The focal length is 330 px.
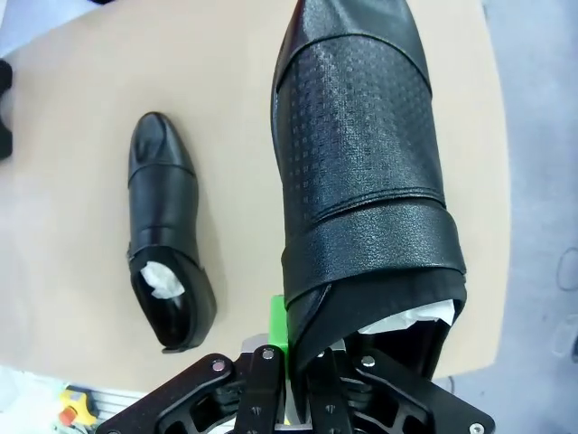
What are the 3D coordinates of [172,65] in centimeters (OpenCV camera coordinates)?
(-14.8, -20.0, 36.2)

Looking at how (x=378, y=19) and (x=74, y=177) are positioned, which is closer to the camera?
(x=378, y=19)

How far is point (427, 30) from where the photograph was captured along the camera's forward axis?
1.117 ft

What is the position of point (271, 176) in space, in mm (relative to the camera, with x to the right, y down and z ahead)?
(-21, -55, 379)

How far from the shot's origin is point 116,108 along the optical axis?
37.3cm

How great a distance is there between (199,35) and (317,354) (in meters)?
0.398

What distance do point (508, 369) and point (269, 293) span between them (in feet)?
5.303

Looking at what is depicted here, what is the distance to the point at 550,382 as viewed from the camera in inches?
52.37

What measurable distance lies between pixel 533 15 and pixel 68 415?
2.352 meters

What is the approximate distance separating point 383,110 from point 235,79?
1.008 feet

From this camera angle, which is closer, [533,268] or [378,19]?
[378,19]

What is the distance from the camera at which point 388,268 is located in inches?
3.54

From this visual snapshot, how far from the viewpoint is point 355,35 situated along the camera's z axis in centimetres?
10.9

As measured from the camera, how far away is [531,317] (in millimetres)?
1269

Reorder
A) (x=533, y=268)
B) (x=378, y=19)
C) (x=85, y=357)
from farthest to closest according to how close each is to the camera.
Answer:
(x=533, y=268)
(x=85, y=357)
(x=378, y=19)

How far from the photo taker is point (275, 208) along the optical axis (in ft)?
1.261

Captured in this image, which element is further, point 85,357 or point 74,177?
point 85,357

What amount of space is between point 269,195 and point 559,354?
198.1cm

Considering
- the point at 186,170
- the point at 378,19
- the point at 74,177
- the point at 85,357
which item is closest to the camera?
the point at 378,19

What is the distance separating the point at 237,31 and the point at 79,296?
17.13 inches

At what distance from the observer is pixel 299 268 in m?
0.105

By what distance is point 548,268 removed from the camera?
1231mm

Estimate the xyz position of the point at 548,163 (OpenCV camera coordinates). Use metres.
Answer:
(1.207, -0.283, 1.166)
